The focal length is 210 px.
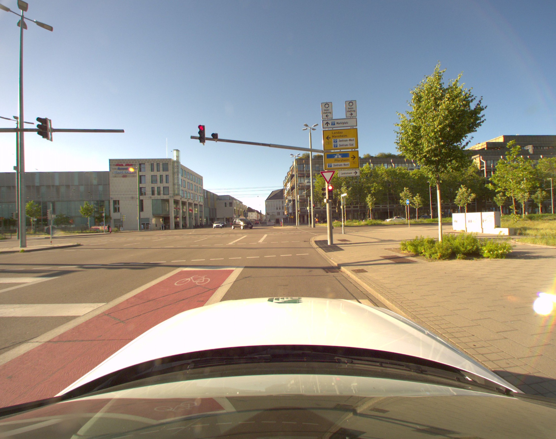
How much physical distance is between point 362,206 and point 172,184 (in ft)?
198

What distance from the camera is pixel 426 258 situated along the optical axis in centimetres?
666

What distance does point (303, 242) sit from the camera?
43.3 feet

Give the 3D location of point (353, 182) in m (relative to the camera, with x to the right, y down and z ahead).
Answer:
(20.31, -10.01, 58.71)

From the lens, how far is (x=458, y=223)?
637 inches

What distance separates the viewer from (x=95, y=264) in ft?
24.2

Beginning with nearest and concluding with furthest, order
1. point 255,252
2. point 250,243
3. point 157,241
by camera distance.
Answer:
point 255,252 < point 250,243 < point 157,241

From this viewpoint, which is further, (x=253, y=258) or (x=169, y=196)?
(x=169, y=196)

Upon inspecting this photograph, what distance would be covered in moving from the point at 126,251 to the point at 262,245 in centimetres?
698

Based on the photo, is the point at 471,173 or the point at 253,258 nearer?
the point at 253,258

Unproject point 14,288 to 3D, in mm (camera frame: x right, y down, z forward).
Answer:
(-6198, 1606, 4824)

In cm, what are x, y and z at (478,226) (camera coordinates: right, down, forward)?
(1379, 56, 1457)

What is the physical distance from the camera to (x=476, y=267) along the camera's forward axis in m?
5.28

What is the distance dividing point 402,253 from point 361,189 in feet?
180

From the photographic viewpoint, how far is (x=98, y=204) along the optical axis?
60.4 metres

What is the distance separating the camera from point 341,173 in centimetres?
1142

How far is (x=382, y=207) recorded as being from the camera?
69275 millimetres

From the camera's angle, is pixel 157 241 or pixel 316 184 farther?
pixel 316 184

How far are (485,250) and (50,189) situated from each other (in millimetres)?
89862

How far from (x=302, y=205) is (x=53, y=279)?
6881 centimetres

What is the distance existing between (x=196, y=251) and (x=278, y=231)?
1479 cm

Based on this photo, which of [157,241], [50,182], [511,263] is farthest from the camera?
[50,182]

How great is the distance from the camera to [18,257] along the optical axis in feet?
30.6
